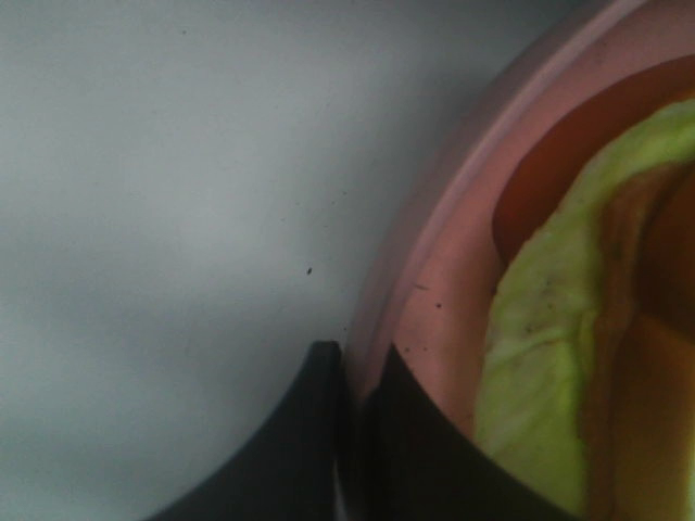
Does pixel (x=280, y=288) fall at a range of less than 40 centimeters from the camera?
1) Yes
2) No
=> 1
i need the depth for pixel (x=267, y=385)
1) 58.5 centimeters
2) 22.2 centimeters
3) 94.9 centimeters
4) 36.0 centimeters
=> 2
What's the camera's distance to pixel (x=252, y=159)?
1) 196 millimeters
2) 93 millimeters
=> 1
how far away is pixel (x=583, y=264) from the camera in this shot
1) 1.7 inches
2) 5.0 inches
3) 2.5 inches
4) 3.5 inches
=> 2
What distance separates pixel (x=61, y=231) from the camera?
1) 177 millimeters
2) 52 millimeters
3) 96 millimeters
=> 1
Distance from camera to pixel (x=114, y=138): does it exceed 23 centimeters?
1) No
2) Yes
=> 1
